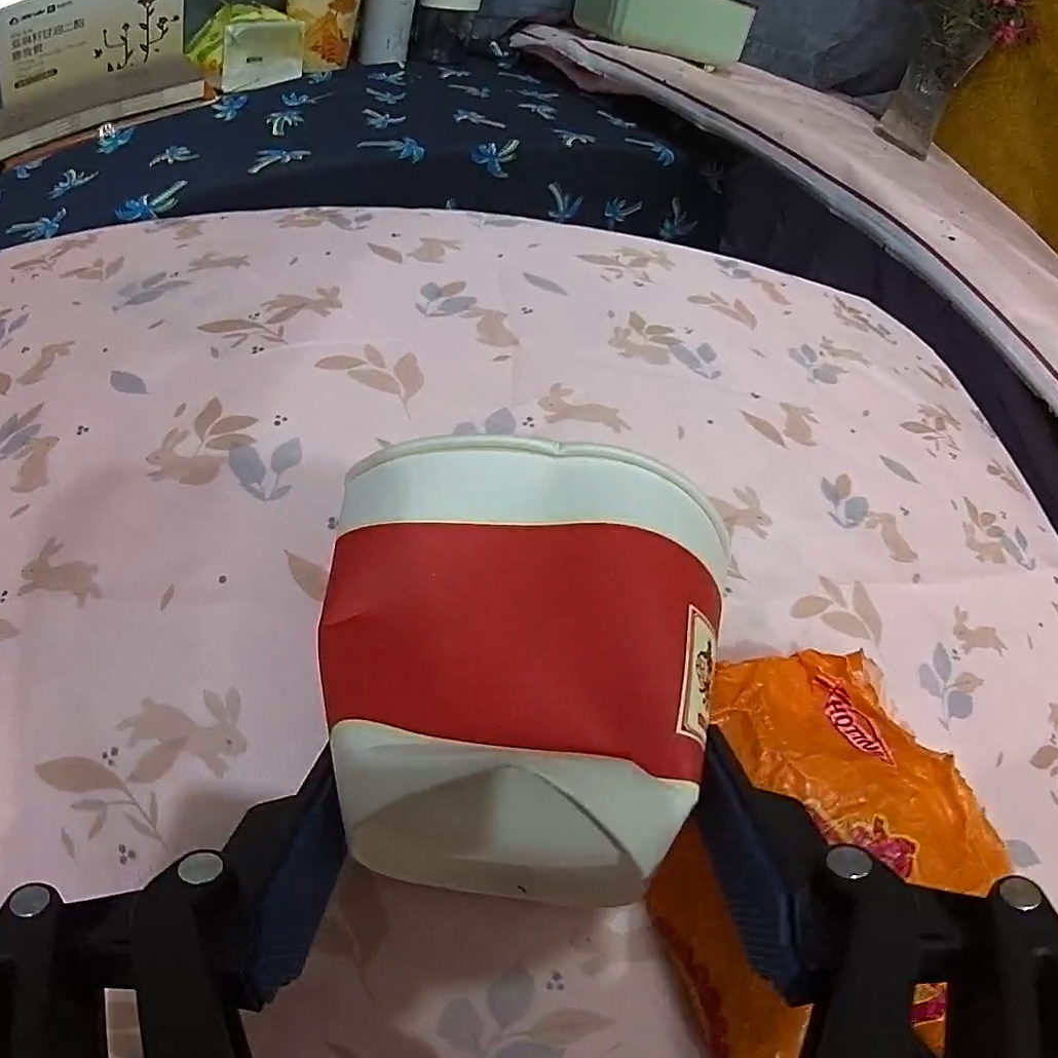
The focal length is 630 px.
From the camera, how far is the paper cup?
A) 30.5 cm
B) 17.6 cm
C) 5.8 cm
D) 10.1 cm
D
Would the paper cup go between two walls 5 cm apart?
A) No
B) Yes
A
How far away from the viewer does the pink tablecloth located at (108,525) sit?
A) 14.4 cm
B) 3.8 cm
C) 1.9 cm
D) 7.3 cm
A
